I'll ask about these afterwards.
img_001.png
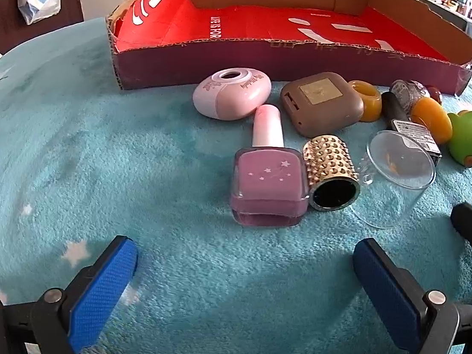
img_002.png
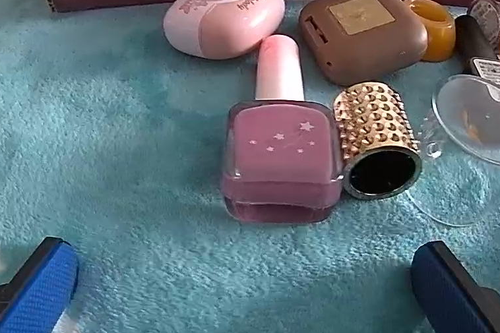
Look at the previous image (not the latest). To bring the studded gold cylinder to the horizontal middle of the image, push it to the left.
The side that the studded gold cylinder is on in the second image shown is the right.
